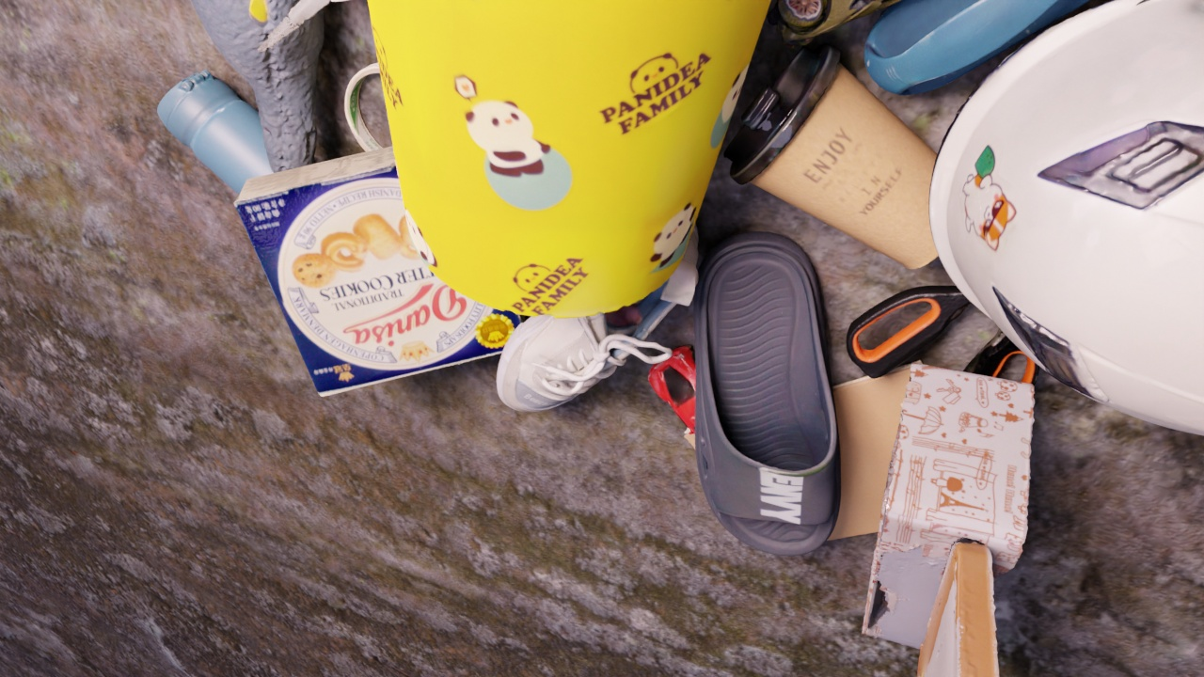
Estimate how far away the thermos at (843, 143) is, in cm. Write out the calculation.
Edges: (725, 146), (937, 254)
Actual size across the view ≈ 14.1 cm
Apparent size = √((937 − 725)² + (254 − 146)²) = 238 px
Focal length ≈ 860 px
Depth = focal length × actual size ÷ apparent size = 860 × 14.1 ÷ 238 = 50.9 cm
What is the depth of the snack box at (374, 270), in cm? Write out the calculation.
Edges: (332, 160), (424, 371)
Actual size across the view ≈ 18.3 cm
Apparent size = √((424 − 332)² + (371 − 160)²) = 230 px
Depth = focal length × actual size ÷ apparent size = 860 × 18.3 ÷ 230 = 68.4 cm
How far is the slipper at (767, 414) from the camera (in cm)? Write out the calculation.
Edges: (767, 231), (767, 553)
Actual size across the view ≈ 23.3 cm
Apparent size = 553 − 231 = 322 px
Depth = focal length × actual size ÷ apparent size = 860 × 23.3 ÷ 322 = 62.2 cm
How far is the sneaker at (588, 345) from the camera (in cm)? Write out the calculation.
Edges: (496, 388), (696, 284)
Actual size across the view ≈ 17.1 cm
Apparent size = √((696 − 496)² + (388 − 284)²) = 225 px
Depth = focal length × actual size ÷ apparent size = 860 × 17.1 ÷ 225 = 65.4 cm
